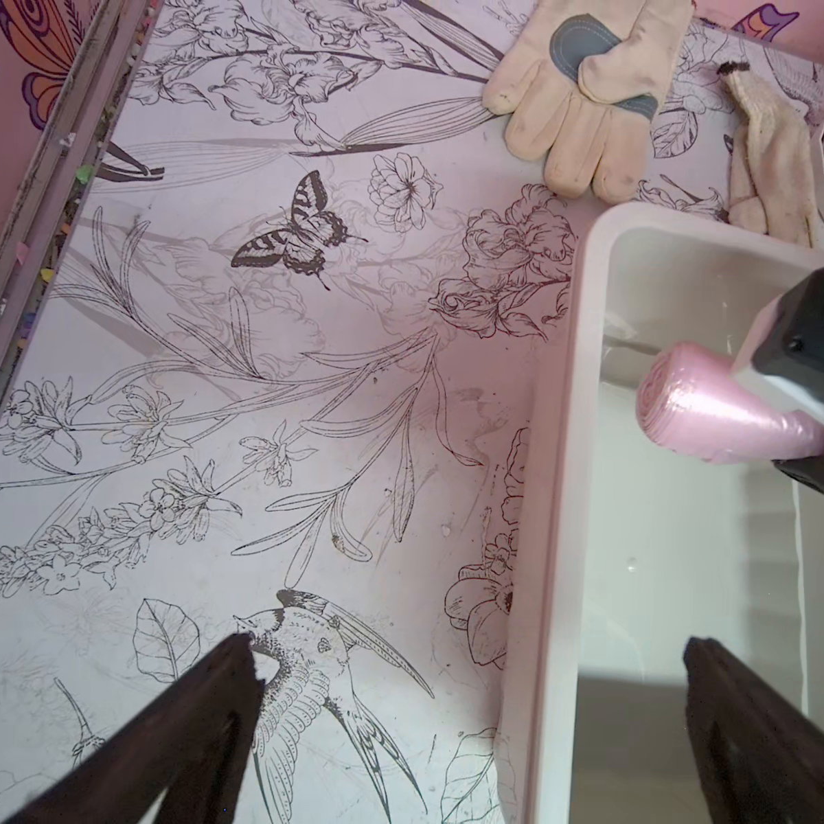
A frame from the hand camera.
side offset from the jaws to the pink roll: 0.086 metres to the right
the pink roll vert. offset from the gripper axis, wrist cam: 0.005 metres up
